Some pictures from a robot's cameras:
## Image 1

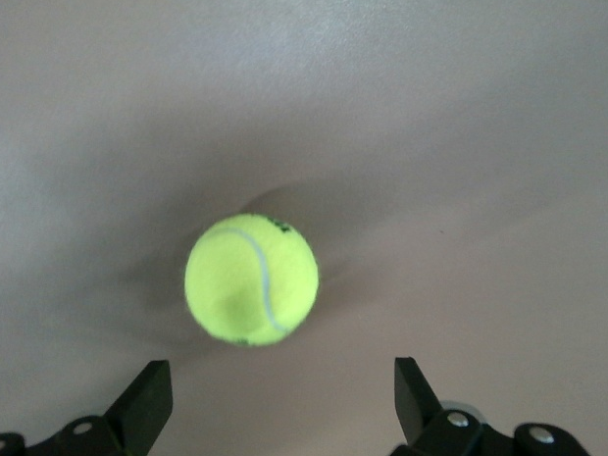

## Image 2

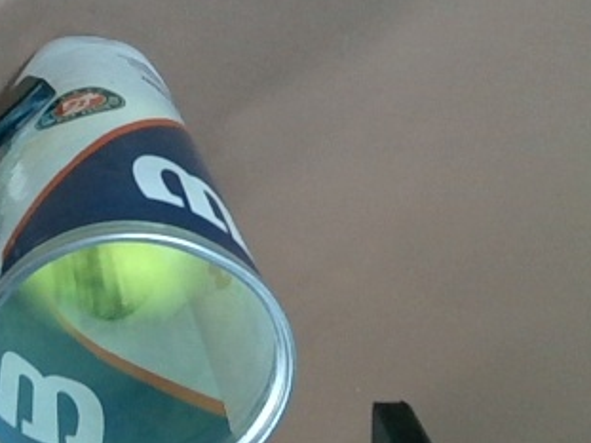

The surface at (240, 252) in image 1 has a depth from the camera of eighteen centimetres.
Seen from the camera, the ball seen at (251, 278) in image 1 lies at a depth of eighteen centimetres.
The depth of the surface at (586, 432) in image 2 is fifty-seven centimetres.
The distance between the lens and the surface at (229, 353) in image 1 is twenty-five centimetres.
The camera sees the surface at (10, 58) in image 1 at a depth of eighteen centimetres.
